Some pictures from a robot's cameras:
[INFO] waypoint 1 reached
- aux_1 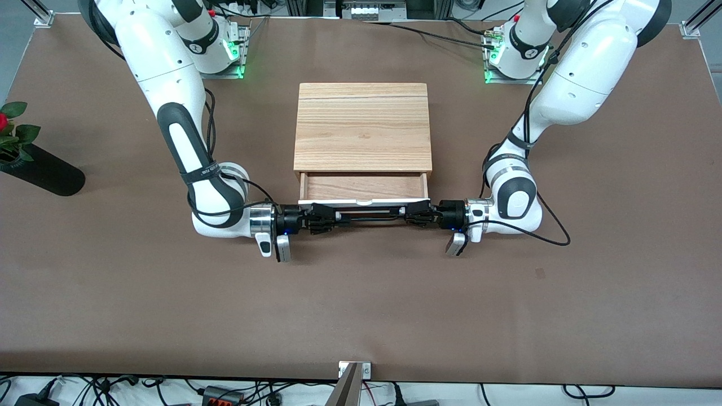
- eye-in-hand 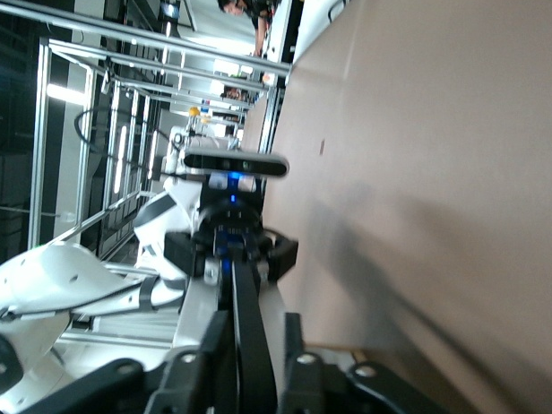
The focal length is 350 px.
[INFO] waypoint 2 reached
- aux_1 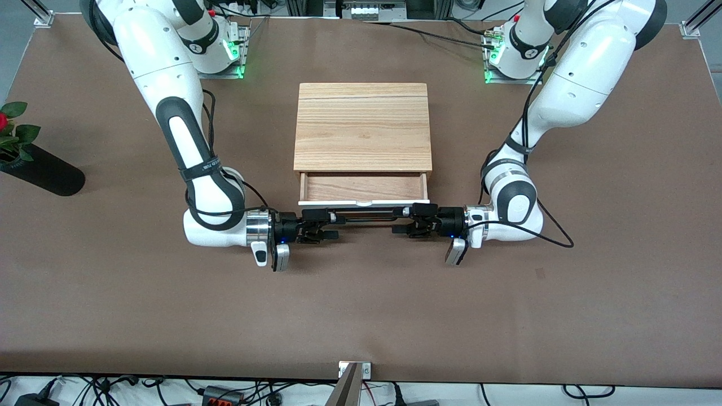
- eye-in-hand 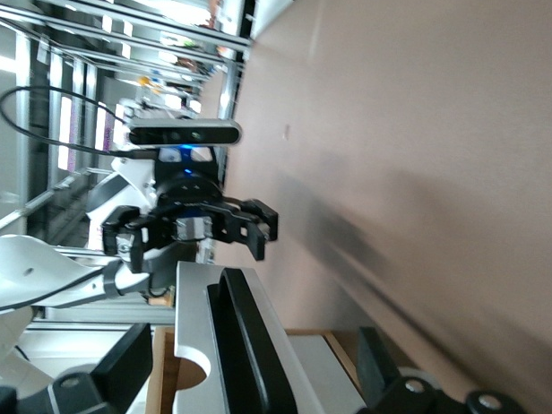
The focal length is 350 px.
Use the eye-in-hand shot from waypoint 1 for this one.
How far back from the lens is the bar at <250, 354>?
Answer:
13.2 centimeters
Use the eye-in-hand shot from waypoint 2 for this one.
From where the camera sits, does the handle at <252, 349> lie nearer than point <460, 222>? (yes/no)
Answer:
yes
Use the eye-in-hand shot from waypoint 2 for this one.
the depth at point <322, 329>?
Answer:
42.3 centimeters
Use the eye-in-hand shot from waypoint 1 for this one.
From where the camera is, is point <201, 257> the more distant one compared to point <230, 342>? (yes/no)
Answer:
yes
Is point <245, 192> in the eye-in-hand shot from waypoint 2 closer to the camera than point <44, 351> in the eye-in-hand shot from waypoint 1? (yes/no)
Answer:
no
